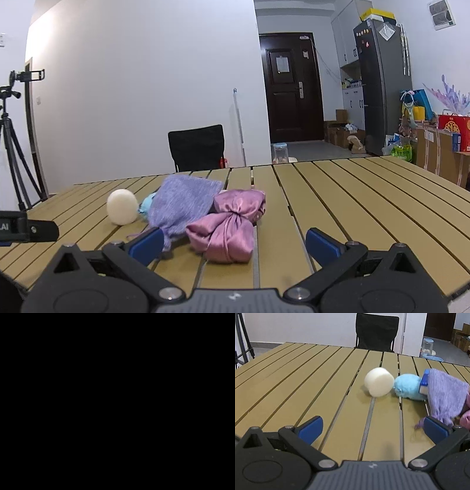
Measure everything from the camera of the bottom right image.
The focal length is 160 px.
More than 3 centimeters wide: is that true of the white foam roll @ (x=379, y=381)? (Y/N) Y
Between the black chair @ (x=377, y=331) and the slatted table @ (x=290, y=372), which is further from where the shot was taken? the black chair
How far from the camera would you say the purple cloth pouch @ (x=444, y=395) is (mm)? 263 millimeters
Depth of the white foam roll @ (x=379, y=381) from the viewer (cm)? 33 centimeters
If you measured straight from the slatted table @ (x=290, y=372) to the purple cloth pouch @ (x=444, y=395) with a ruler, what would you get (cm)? 40 centimeters
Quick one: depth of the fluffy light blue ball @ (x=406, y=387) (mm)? 339 millimeters
